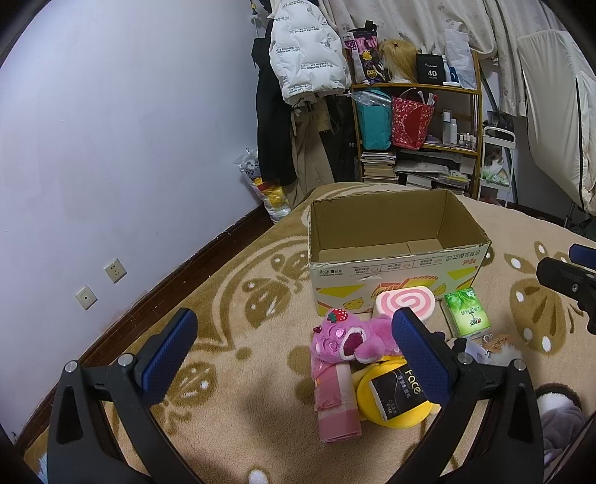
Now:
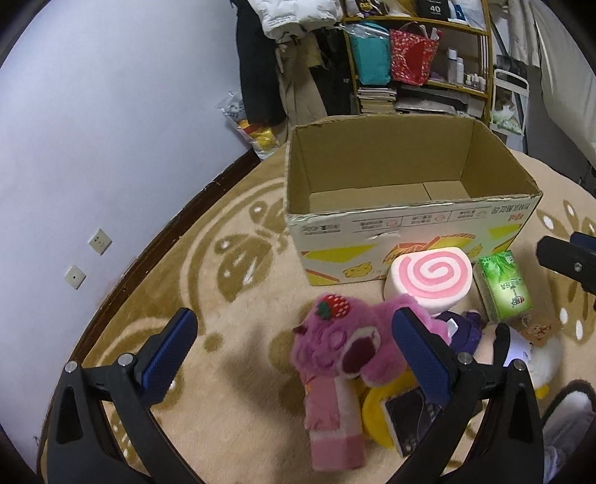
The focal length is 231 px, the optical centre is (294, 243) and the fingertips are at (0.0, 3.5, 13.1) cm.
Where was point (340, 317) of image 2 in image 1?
[342, 320]
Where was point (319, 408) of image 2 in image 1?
[325, 393]
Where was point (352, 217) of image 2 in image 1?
[350, 265]
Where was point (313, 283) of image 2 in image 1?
[320, 314]
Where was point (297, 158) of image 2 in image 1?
[313, 225]
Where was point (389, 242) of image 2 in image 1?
[374, 283]
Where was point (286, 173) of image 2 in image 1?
[308, 237]
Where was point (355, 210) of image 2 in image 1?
[352, 261]
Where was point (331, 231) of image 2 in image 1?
[337, 274]
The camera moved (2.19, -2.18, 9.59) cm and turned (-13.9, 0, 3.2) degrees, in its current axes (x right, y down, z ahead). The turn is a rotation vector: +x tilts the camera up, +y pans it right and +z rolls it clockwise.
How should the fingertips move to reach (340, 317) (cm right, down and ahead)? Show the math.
Same point in image 1: (342, 320)
Lens distortion: small
Without the rotation = (342, 320) rotated by (13.9, 0, -3.2) degrees = (342, 259)
Disparity in y = 259 - 317 = -58 px
Pixels from centre = 259 - 243 = 16 px
Depth = (focal length · move down - pixels from centre · move ahead) / disparity = (231 · (-2.18) - 16 · 9.59) / (-58) = (-503.58 - 153.44) / (-58) = -657.02 / (-58) = 11.3 cm
Right of the camera ≈ 2.4 cm
Down from the camera ≈ 3.9 cm
From the fingertips = (right, down, depth) - fingertips = (2.4, 3.9, 11.3) - (0.0, 3.5, 13.1) = (2.4, 0.4, -1.8) cm
Is that point where the fingertips would close? maybe
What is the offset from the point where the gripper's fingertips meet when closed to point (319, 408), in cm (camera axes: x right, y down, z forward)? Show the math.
Same point in image 1: (325, 393)
Lens distortion: significant, but it mostly cancels in the depth
Without the rotation = (325, 393) rotated by (13.9, 0, -3.2) degrees = (327, 321)
Disparity in y = 321 - 408 = -87 px
Pixels from centre = 321 - 243 = 78 px
Depth = (focal length · move down - pixels from centre · move ahead) / disparity = (231 · (-2.18) - 78 · 9.59) / (-87) = (-503.58 - 748.02) / (-87) = -1251.6 / (-87) = 14.4 cm
Right of the camera ≈ 1.9 cm
Down from the camera ≈ 12.9 cm
From the fingertips = (right, down, depth) - fingertips = (1.9, 12.9, 14.4) - (0.0, 3.5, 13.1) = (1.9, 9.4, 1.3) cm
Is that point where the fingertips would close? no
